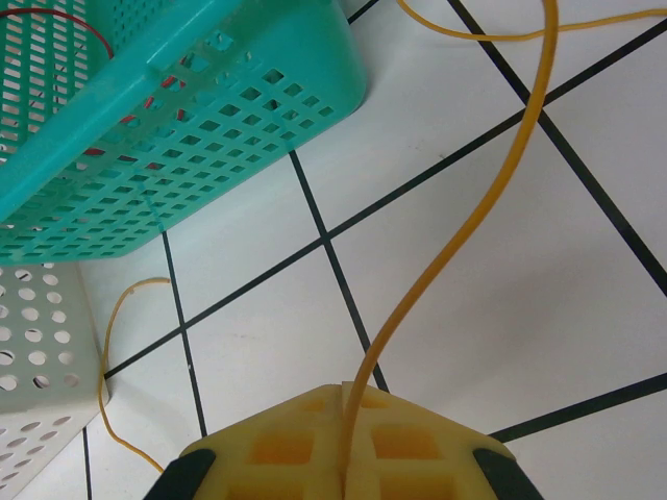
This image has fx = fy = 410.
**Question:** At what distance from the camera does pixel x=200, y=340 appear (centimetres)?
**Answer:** ~21.8 centimetres

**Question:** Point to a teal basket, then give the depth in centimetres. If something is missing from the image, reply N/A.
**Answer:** x=210, y=116, 14.8 centimetres

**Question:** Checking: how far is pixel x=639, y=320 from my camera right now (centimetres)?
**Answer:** ~12.5 centimetres

